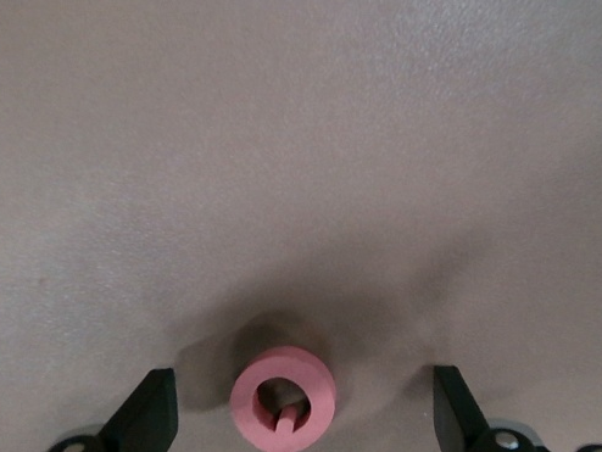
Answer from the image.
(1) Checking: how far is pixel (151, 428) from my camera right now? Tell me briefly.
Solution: The camera sees pixel (151, 428) at a depth of 5.4 in.
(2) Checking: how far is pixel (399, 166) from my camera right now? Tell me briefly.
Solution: The camera sees pixel (399, 166) at a depth of 5.5 in.
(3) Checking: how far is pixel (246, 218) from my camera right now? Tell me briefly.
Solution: The camera sees pixel (246, 218) at a depth of 5.8 in.
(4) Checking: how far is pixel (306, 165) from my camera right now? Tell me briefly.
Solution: The camera sees pixel (306, 165) at a depth of 5.6 in.
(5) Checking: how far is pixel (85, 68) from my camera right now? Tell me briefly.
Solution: The camera sees pixel (85, 68) at a depth of 5.8 in.
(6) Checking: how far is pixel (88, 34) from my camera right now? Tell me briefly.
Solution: The camera sees pixel (88, 34) at a depth of 5.7 in.
